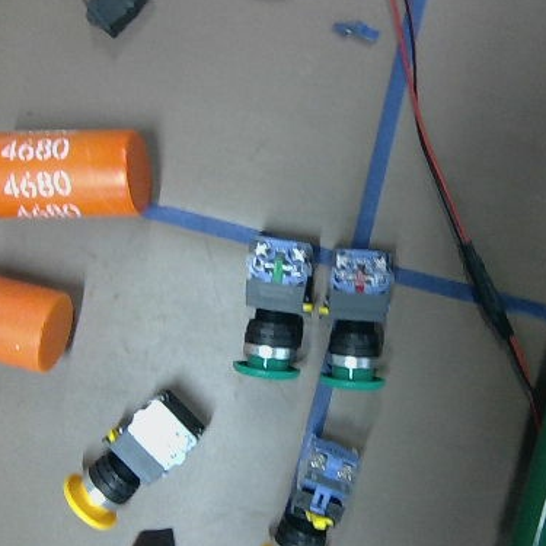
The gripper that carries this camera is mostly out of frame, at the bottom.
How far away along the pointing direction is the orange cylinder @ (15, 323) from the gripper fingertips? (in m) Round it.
About 0.20 metres along the axis.

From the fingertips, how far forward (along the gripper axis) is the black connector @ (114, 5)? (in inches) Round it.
Roughly 9 inches.

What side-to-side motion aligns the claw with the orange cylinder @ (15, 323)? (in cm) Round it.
Maybe 18 centimetres to the left.

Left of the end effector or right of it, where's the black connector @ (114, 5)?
Hmm, left.

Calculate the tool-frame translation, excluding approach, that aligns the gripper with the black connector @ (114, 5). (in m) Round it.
Move 0.13 metres to the left and 0.19 metres up.

